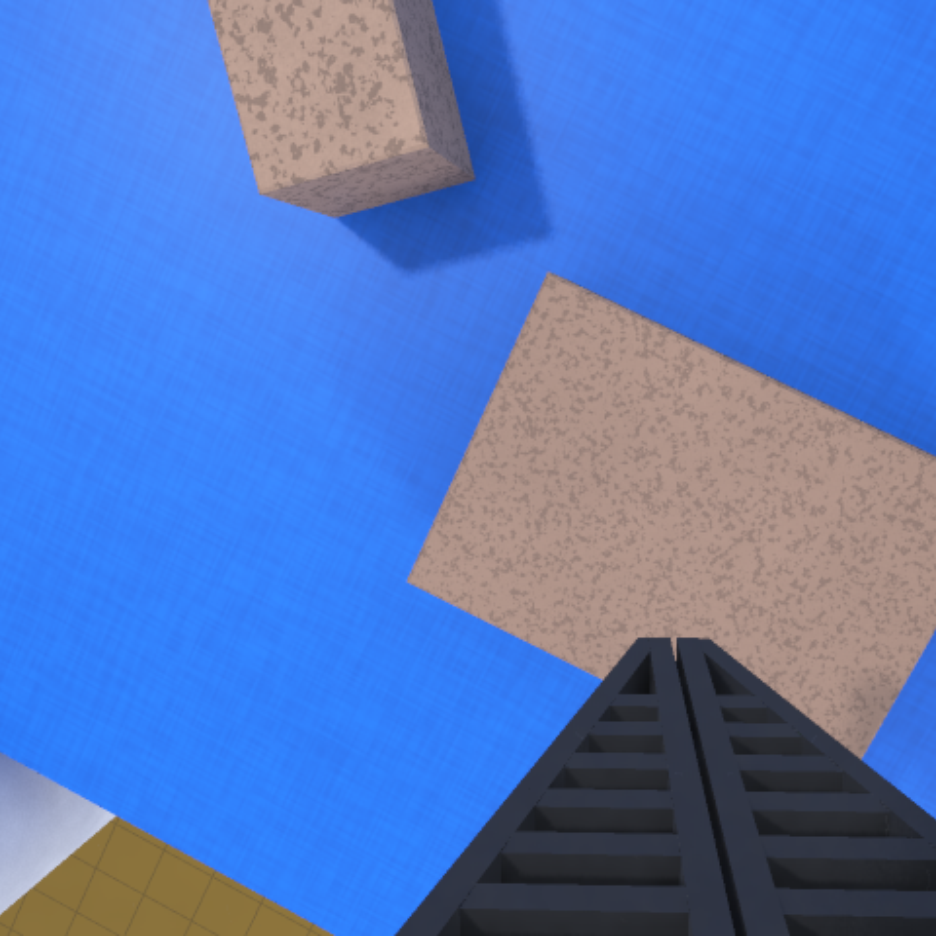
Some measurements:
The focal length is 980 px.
(1) So is the box near [342, 100] left of the fingers, or right of them?
Solution: left
(2) Tell me if the tool tip is pointed at pixel [511, 478] with no more than 0.02 metres of miss.
Solution: no
(3) How far off is the box near [701, 515] from the hand's fingertips?
Solution: about 0.084 metres
